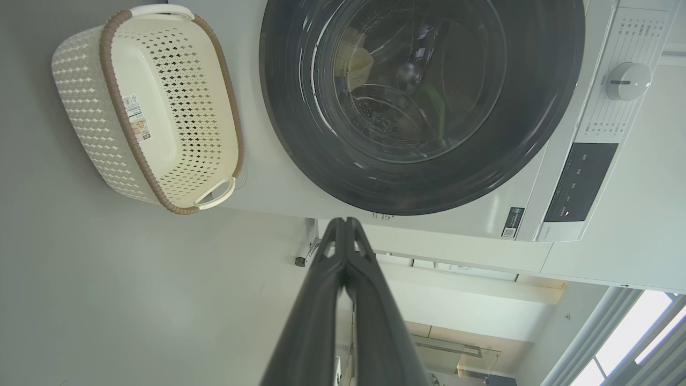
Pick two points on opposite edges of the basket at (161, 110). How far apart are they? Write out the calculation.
Physical size ≈ 23.4 cm
Opposite edges: (81, 142), (230, 84)
Apparent size = √((230 − 81)² + (142 − 84)²) = 160 px
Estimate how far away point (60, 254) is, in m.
0.344
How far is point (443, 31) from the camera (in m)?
0.400
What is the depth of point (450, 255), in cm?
132.2
